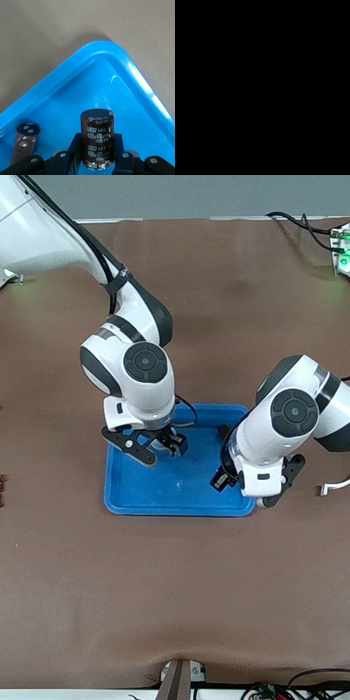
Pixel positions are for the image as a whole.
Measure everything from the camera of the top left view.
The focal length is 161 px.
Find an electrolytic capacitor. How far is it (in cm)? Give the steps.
Pixel: (97, 137)
Edge pixels: (97, 108), (97, 170)
Size in the image = 170 - 108 = 62 px
Real size ~ 5.1 cm
Distance from the camera = focal length * real size / size in the image = 161 * 5.1 / 62 = 13.2 cm
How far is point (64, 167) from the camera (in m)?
0.100
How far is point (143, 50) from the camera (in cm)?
21.1
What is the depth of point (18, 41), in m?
0.191
